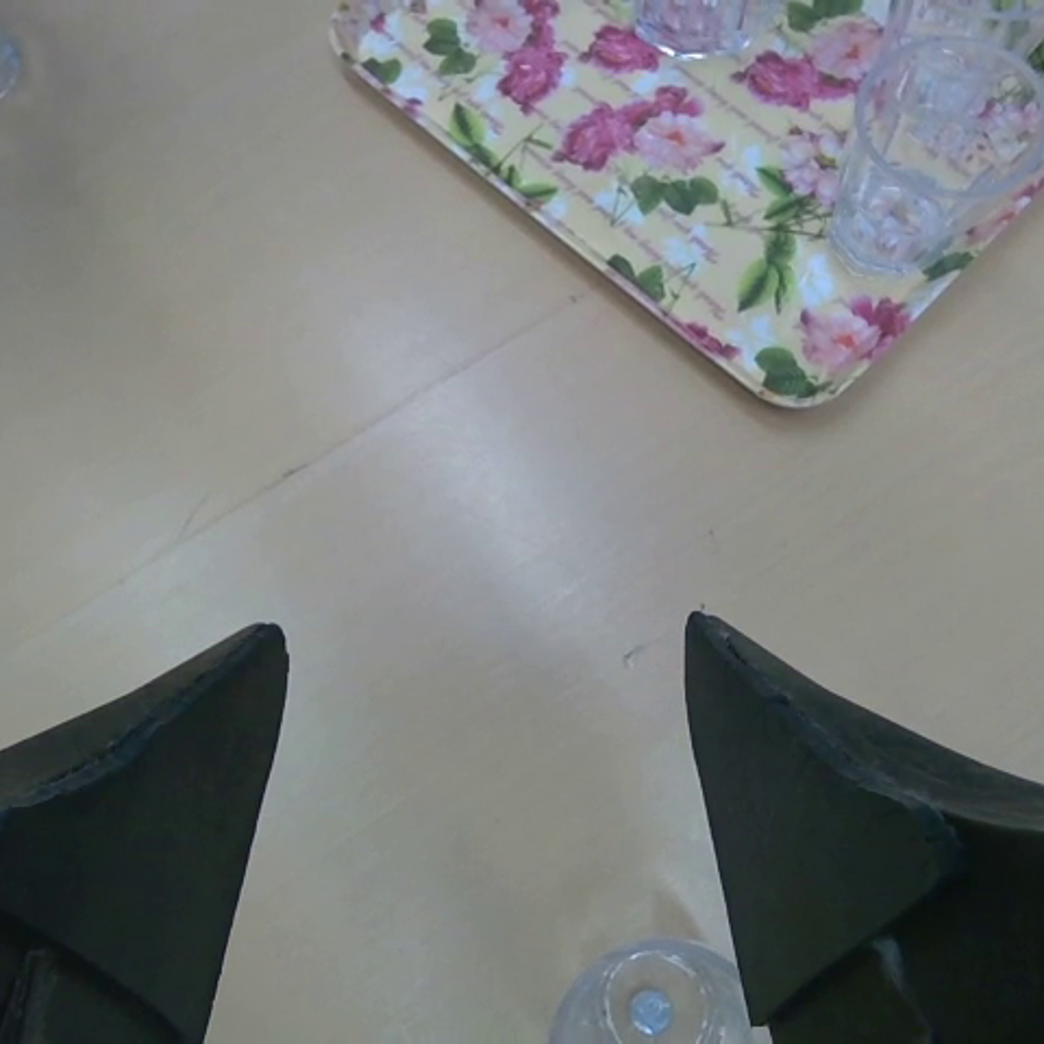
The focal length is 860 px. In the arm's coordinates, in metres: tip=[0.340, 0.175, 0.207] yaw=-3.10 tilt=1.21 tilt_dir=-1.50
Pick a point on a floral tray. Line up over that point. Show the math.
Floral tray: pixel (686, 175)
Spot straight below the gripper: (542, 737)
Offset right in the image ~ 0.069 m
Offset up in the image ~ 0.234 m
Image right, in the arm's axes = (cos(yaw), sin(yaw)) = (cos(-3.10), sin(-3.10)) = (-0.999, -0.042)
Image up, in the arm's axes = (-sin(yaw), cos(yaw)) = (0.042, -0.999)
Move = offset right * image right + offset up * image up = 0.069 * (-0.999, -0.042) + 0.234 * (0.042, -0.999) = (-0.059, -0.237) m
Goal = tip + move = (0.340, 0.175) + (-0.059, -0.237) = (0.281, -0.062) m
Distance to move = sqrt((-0.059)**2 + (-0.237)**2) = 0.244 m
Already lined up (within 0.02 m)? 0.244 >= 0.02, so no
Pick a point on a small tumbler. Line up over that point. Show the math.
Small tumbler: pixel (955, 118)
Spot straight below the gripper: (542, 737)
Offset right in the image ~ 0.183 m
Offset up in the image ~ 0.250 m
Image right, in the arm's axes = (cos(yaw), sin(yaw)) = (cos(-3.10), sin(-3.10)) = (-0.999, -0.042)
Image up, in the arm's axes = (-sin(yaw), cos(yaw)) = (0.042, -0.999)
Move = offset right * image right + offset up * image up = 0.183 * (-0.999, -0.042) + 0.250 * (0.042, -0.999) = (-0.172, -0.257) m
Goal = tip + move = (0.340, 0.175) + (-0.172, -0.257) = (0.168, -0.082) m
Distance to move = sqrt((-0.172)**2 + (-0.257)**2) = 0.309 m
Already lined up (within 0.02 m)? 0.309 >= 0.02, so no
